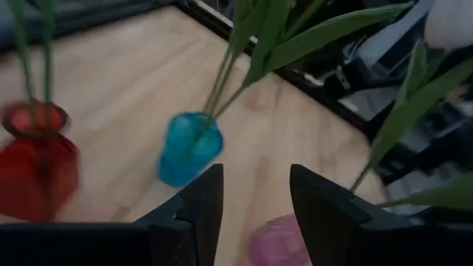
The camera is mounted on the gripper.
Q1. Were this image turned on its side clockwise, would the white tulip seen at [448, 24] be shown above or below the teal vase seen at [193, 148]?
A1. below

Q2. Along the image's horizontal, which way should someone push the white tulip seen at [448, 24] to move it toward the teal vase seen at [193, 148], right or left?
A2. left

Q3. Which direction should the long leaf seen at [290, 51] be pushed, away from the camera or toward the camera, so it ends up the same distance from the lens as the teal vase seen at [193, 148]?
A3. away from the camera

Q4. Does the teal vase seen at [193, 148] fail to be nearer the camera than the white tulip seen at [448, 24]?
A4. yes

